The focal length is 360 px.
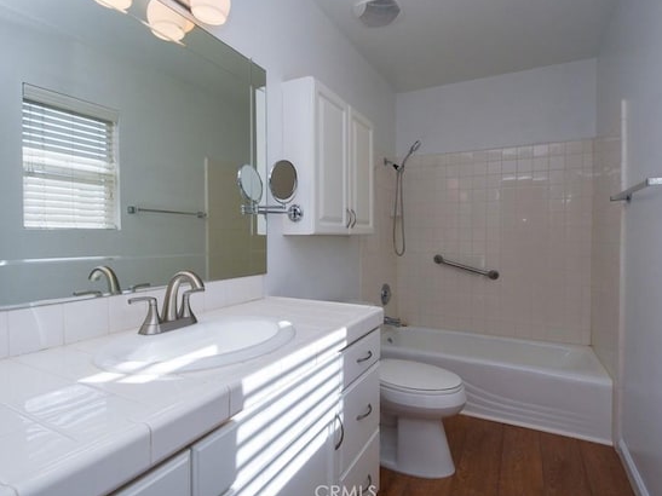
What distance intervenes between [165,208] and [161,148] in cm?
20

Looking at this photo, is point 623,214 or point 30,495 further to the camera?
point 623,214

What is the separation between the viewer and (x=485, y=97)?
2.88 m

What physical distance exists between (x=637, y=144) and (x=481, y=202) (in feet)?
4.18

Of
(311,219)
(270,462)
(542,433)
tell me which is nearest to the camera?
(270,462)

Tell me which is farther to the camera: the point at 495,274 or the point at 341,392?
the point at 495,274

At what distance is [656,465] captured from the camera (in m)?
1.38

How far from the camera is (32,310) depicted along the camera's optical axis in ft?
2.80

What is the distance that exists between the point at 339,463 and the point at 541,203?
246 cm

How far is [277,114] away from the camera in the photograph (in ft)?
5.51

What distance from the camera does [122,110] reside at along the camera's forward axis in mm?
1065

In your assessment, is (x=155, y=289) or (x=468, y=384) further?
(x=468, y=384)

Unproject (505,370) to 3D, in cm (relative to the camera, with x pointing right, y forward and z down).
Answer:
(106, 219, 75)

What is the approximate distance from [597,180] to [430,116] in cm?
134

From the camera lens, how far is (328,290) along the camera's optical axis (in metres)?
2.13

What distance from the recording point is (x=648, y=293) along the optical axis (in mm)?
1498

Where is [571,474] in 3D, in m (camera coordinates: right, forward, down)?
(1.15, 1.71, 1.08)

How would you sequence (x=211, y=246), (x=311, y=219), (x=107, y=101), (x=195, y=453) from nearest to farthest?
(x=195, y=453) < (x=107, y=101) < (x=211, y=246) < (x=311, y=219)

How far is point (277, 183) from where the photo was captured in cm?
161

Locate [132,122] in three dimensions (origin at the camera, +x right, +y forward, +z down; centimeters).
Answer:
(-61, 109, -39)

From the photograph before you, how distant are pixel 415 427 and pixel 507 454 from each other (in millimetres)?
567

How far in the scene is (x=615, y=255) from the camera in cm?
198

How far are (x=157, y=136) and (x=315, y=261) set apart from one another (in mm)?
1074
